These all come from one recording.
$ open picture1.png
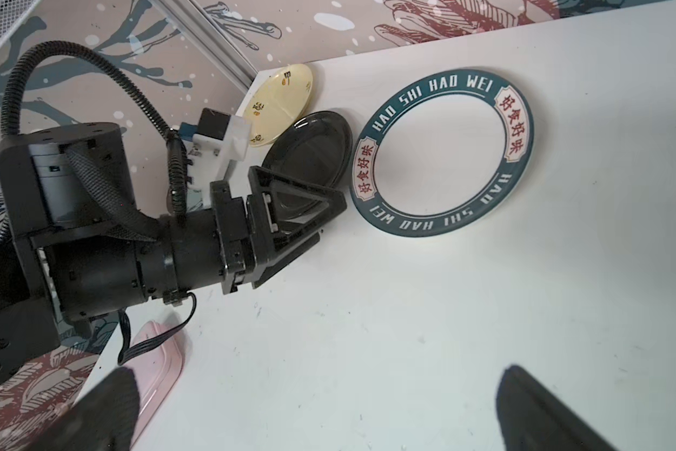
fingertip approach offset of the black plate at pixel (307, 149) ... 379 mm
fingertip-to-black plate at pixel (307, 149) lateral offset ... 9 mm left
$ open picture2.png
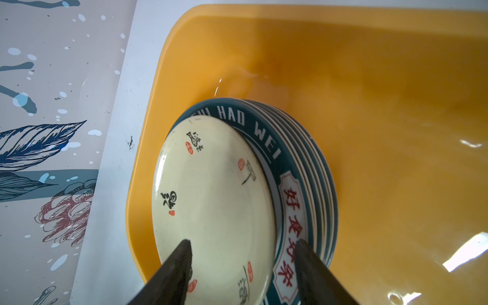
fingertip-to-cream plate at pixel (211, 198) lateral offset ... 27 mm left
